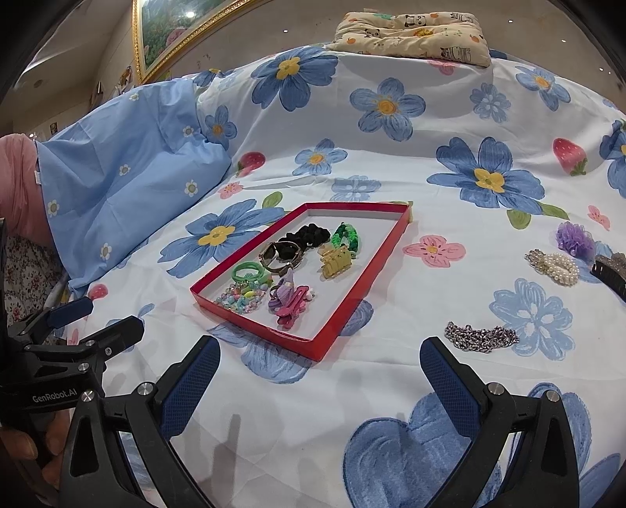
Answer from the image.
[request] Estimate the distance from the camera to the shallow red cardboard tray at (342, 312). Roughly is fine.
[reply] 21 cm from the camera.
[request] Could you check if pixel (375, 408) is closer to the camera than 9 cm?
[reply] No
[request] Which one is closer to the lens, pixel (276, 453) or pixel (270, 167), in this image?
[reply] It looks like pixel (276, 453) is nearer.
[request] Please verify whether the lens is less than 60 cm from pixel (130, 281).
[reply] Yes
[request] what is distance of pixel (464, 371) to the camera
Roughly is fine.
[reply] Maybe 7 cm.
